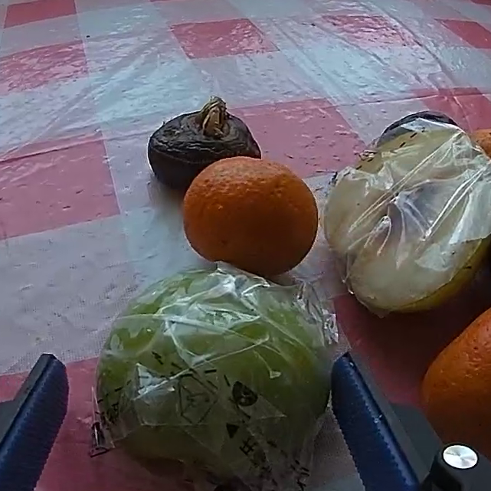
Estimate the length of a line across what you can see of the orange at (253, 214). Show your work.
Real span ≈ 4.0 cm
Edges: (185, 194), (316, 234)
Span in pixels = √((316 − 185)² + (234 − 194)²) = 137 px
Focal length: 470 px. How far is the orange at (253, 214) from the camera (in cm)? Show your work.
Depth = focal length × real span / span in pixels = 470 × 4.0 / 137 = 13.7 cm
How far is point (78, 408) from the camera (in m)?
0.123
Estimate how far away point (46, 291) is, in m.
0.149
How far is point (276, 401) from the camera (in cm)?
9.5
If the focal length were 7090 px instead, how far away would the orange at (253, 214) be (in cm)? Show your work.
Depth = focal length × real span / span in pixels = 7090 × 4.0 / 137 = 207.0 cm
